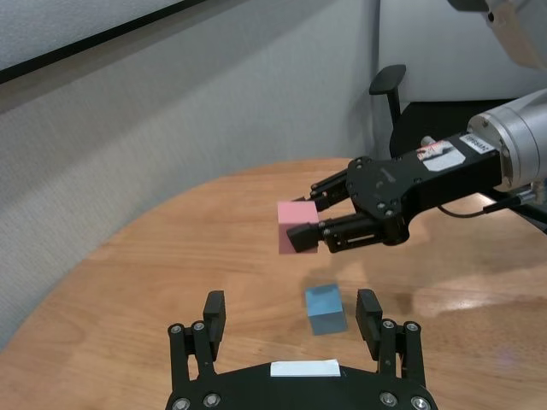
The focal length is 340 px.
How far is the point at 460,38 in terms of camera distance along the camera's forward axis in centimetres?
107.6

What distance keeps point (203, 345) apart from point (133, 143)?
0.453 metres

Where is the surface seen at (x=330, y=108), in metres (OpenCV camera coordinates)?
(0.190, -0.314, 1.046)

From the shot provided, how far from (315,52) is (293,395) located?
0.964 m

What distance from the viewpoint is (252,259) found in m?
0.394

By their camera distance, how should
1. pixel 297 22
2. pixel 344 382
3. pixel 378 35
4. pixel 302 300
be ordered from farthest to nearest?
1. pixel 378 35
2. pixel 297 22
3. pixel 302 300
4. pixel 344 382

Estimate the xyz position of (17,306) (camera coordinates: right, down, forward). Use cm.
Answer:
(-32.0, 12.4, 42.2)

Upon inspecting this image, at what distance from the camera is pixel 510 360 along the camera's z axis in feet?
0.799

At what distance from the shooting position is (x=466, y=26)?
1.053 meters

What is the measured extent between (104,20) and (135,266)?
1.077 feet

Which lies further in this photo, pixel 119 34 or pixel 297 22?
pixel 297 22

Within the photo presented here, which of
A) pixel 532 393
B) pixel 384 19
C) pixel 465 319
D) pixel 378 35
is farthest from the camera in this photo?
pixel 378 35

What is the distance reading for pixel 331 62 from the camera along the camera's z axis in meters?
1.002

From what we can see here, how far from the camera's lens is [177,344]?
137 millimetres

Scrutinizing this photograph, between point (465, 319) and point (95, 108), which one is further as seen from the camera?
point (95, 108)

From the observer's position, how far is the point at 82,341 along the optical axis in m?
0.362

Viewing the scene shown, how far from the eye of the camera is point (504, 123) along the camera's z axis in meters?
0.212

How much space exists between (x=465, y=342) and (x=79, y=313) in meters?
0.406

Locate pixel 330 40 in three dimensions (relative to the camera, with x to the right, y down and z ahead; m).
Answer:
(0.179, -0.494, 0.979)

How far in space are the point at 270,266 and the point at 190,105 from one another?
362 millimetres

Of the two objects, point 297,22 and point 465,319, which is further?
point 297,22

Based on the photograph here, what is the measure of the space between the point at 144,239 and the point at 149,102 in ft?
0.719

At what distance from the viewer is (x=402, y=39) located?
1145 millimetres
